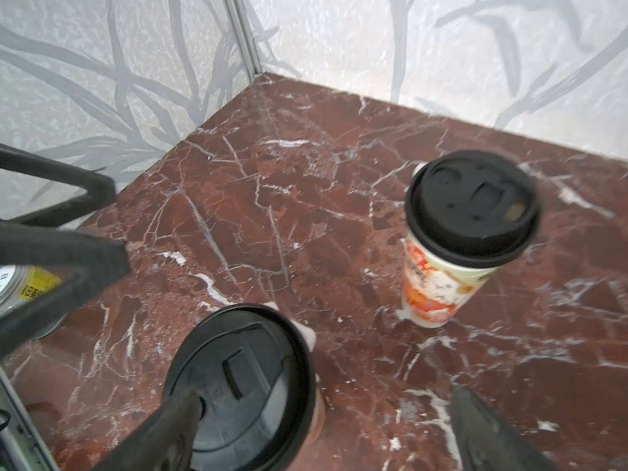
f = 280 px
- From the tips of the fingers, how far is it to the black lid at (472, 205)?
- approx. 15.5 centimetres
